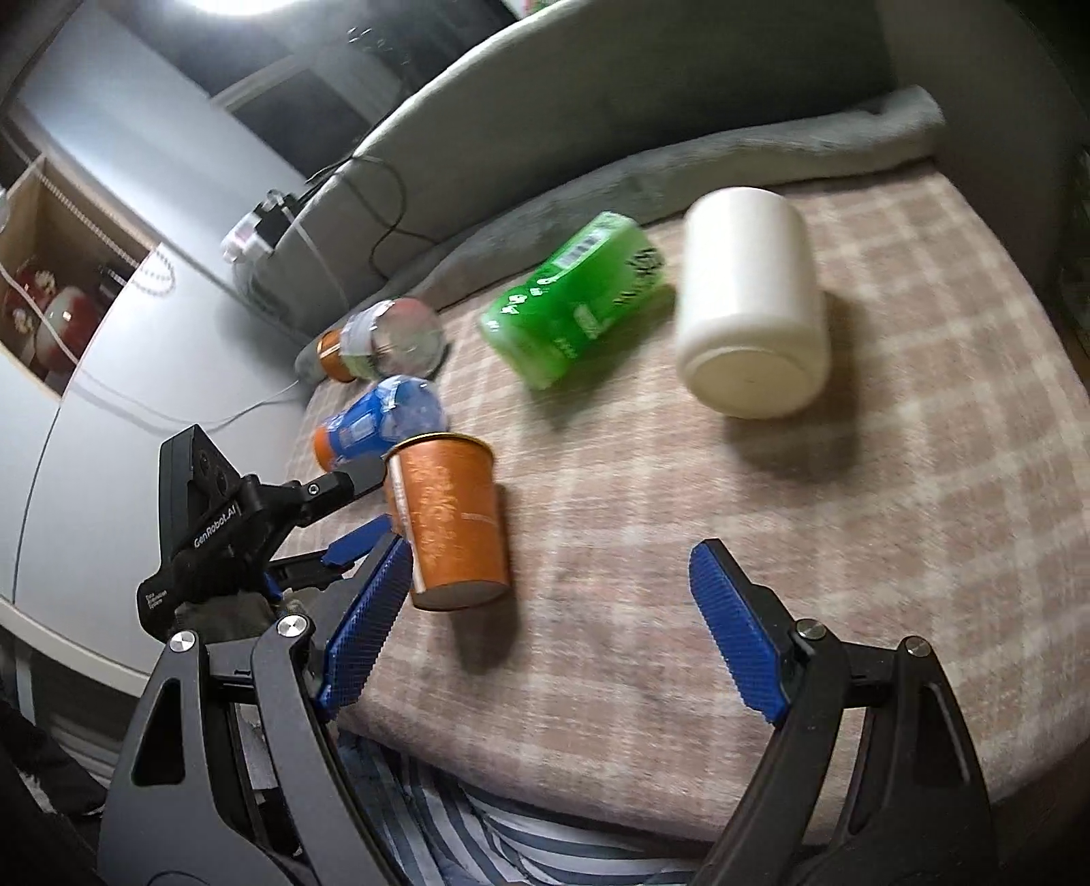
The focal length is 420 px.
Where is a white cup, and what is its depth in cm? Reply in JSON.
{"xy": [751, 339], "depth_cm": 14.1}
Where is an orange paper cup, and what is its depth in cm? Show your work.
Location: (441, 487)
Endpoints: (395, 528), (499, 513)
Size in pixels = sqrt((499 - 395)**2 + (528 - 513)**2) = 105 px
Actual size ~ 5.7 cm
Distance = focal length * actual size / size in pixels = 420 * 5.7 / 105 = 22.8 cm
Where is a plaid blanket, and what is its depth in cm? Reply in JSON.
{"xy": [543, 681], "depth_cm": 18.4}
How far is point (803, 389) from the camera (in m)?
0.150
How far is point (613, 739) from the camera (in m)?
0.150
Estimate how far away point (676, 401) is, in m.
0.222
